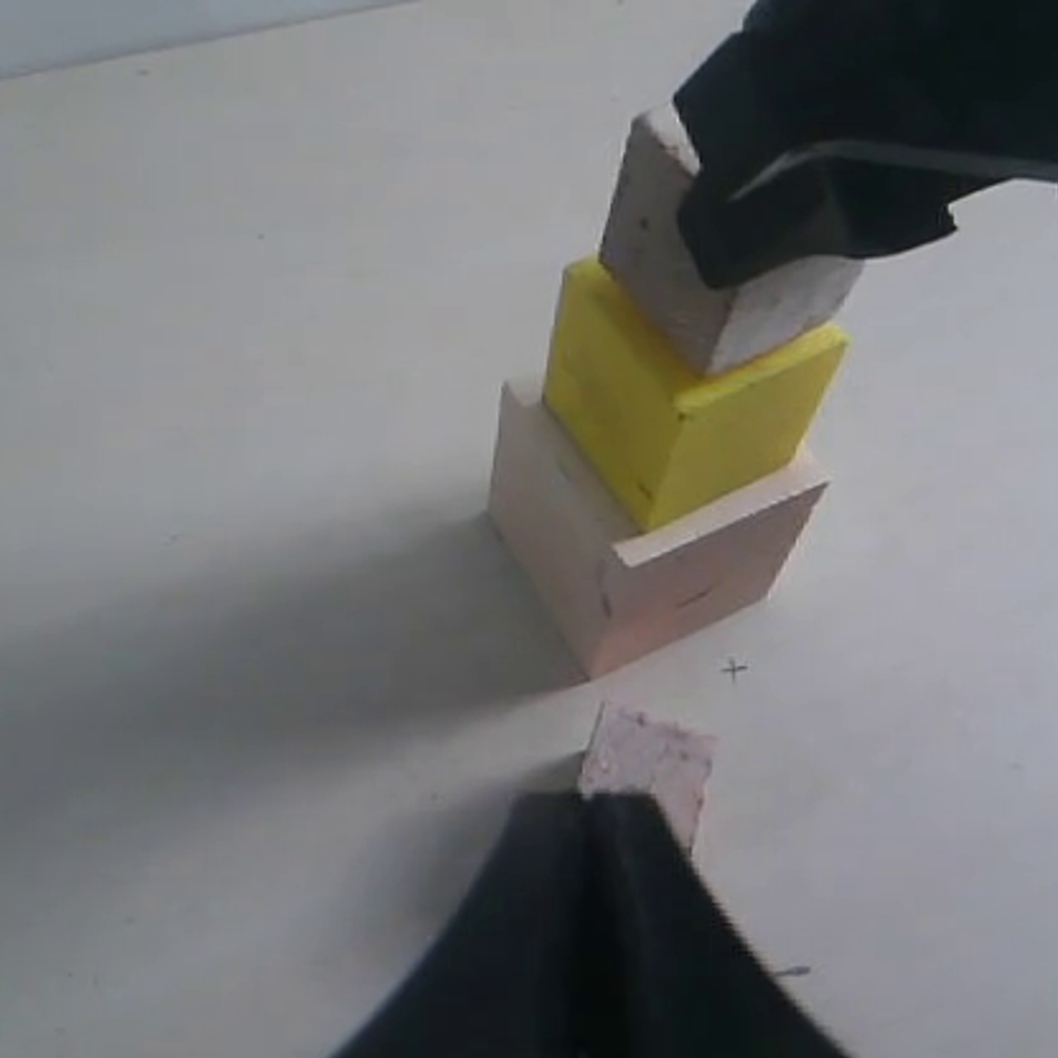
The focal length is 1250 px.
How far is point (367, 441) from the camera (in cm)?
48.4
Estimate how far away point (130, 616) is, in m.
0.433
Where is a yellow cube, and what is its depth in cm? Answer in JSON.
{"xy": [672, 438], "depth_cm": 34.4}
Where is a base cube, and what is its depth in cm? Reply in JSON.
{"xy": [626, 591], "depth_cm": 39.2}
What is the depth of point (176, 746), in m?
0.411
